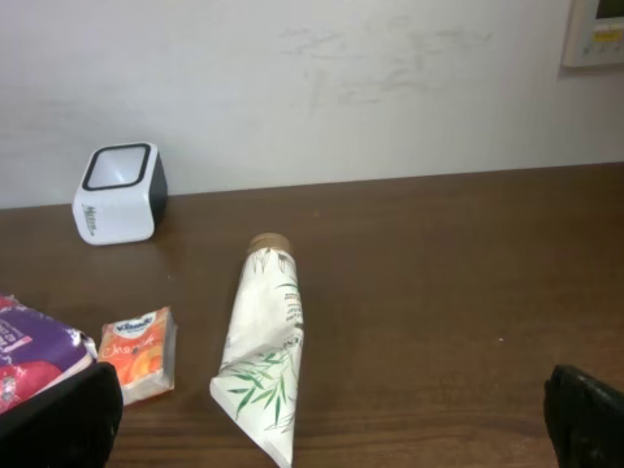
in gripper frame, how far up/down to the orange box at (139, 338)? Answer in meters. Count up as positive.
-0.139
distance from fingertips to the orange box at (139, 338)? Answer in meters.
0.277
